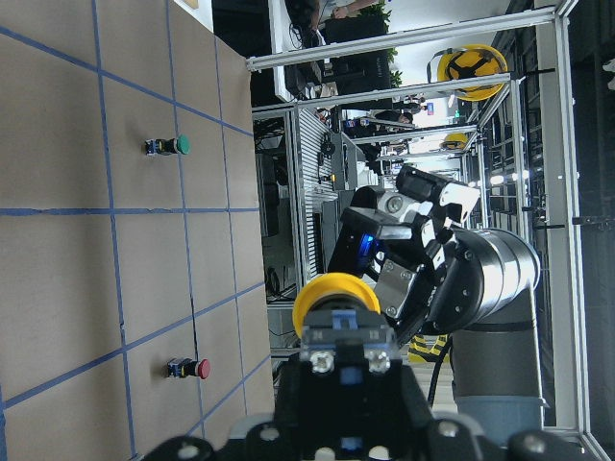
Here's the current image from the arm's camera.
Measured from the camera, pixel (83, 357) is 68 centimeters away.
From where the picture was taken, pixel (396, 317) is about 25 centimeters away.
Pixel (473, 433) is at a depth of 11 centimeters.
